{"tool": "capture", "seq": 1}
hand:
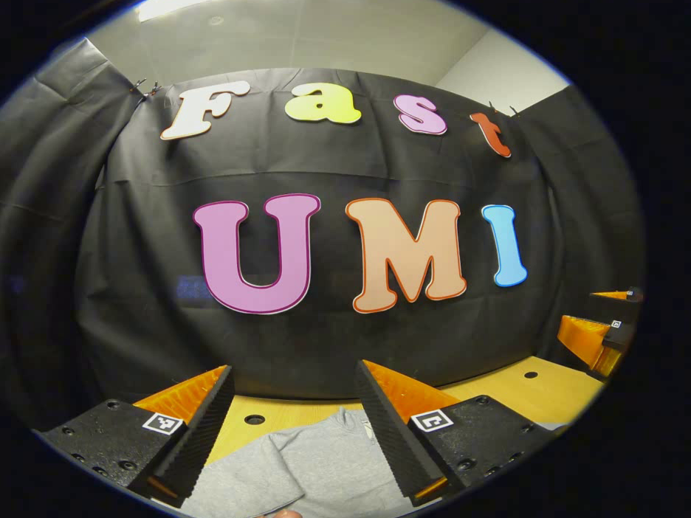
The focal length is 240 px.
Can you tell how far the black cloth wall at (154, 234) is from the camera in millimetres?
About 474 millimetres from the camera.
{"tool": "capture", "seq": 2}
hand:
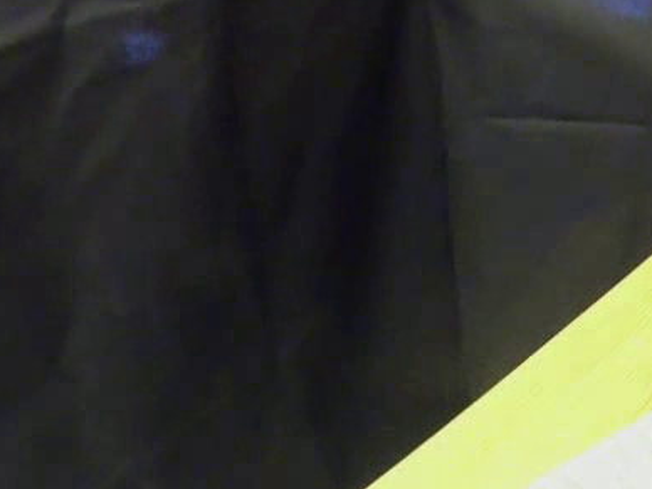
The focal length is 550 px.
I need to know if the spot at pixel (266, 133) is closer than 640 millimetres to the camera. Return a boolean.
True
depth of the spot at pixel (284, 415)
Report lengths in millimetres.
Maybe 530 millimetres.
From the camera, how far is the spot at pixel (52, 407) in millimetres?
It's roughly 345 millimetres from the lens.
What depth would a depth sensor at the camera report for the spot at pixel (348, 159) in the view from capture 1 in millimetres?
Estimated at 589 millimetres.
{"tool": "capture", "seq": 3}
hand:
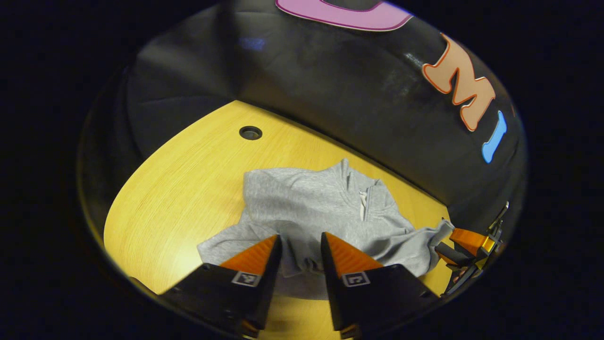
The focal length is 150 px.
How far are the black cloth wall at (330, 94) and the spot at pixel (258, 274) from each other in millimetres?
Straight line: 343 millimetres.
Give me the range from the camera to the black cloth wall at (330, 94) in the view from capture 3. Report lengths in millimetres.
The black cloth wall at (330, 94) in the view from capture 3 sits about 278 millimetres away.
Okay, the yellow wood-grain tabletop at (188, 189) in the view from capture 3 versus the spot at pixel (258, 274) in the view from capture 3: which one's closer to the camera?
The spot at pixel (258, 274) in the view from capture 3, it seems.
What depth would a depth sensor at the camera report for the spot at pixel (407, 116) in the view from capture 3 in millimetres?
Its depth is about 264 millimetres.
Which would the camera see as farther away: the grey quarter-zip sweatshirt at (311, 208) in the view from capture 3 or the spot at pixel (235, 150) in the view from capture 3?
The farther one is the spot at pixel (235, 150) in the view from capture 3.
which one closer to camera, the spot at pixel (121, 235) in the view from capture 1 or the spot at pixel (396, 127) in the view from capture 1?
That would be the spot at pixel (121, 235) in the view from capture 1.
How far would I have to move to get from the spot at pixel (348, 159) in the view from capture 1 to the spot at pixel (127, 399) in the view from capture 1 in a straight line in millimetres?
About 1031 millimetres, straight-line.
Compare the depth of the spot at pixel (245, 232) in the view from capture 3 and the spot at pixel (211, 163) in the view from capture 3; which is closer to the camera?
Closer: the spot at pixel (245, 232) in the view from capture 3
